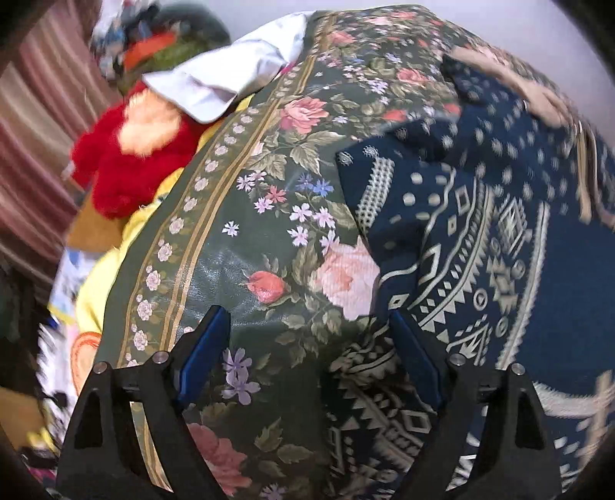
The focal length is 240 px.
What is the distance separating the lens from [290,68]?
32.1cm

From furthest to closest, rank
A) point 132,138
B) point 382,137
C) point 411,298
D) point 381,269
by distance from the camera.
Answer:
point 132,138
point 382,137
point 381,269
point 411,298

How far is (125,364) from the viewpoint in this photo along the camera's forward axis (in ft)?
0.302

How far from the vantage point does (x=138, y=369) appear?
61mm

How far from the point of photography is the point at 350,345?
0.114 metres

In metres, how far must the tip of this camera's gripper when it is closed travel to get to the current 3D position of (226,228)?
0.066

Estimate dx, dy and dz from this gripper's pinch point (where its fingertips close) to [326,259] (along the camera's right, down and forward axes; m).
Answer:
(0.011, -0.028, 0.006)

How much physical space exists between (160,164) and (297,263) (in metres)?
0.257

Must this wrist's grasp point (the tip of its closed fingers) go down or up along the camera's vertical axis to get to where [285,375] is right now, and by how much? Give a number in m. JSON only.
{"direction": "down", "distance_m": 0.027}

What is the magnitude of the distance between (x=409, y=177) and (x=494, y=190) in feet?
0.260

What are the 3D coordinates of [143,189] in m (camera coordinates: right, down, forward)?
(-0.215, -0.076, 0.246)

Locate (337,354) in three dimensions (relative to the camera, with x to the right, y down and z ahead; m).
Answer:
(0.015, 0.054, 0.111)

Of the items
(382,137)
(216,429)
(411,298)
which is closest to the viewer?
(216,429)

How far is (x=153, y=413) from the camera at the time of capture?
4.3 centimetres

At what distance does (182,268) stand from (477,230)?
0.187 metres

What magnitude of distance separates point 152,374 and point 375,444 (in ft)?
0.351

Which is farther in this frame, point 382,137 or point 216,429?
point 382,137

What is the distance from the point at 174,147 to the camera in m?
0.264

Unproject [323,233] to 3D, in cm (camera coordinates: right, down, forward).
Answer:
(0.9, -0.9, 14.4)

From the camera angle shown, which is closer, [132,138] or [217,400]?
[217,400]

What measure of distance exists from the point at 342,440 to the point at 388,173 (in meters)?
0.168

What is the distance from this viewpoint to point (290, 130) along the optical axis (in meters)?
0.191

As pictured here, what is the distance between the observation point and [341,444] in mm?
86

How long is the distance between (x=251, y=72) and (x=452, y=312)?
1.309ft

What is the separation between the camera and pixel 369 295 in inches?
5.16

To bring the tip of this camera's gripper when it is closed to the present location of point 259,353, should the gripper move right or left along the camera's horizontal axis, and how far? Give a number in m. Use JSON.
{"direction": "left", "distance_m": 0.023}

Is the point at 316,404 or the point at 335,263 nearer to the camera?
the point at 316,404
